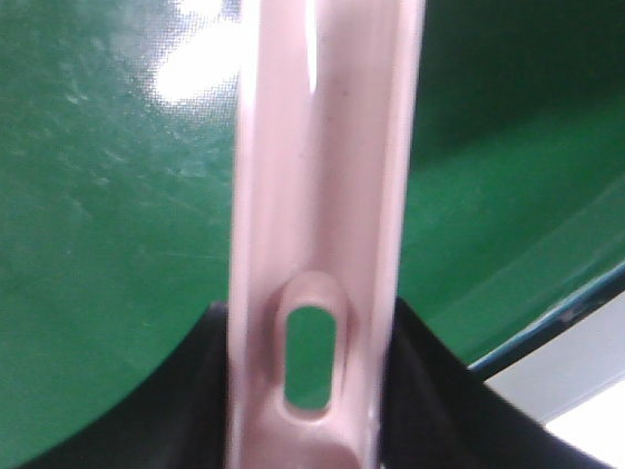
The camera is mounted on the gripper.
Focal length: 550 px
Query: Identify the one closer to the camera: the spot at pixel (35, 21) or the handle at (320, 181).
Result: The handle at (320, 181).
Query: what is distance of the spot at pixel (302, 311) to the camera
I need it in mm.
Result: 219 mm.
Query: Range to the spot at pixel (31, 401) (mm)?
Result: 287 mm.
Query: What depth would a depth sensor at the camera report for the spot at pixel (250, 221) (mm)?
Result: 109 mm.
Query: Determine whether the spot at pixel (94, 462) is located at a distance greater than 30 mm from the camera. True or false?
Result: True.
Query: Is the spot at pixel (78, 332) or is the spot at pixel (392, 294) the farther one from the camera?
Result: The spot at pixel (78, 332).
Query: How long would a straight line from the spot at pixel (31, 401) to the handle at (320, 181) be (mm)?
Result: 244 mm.
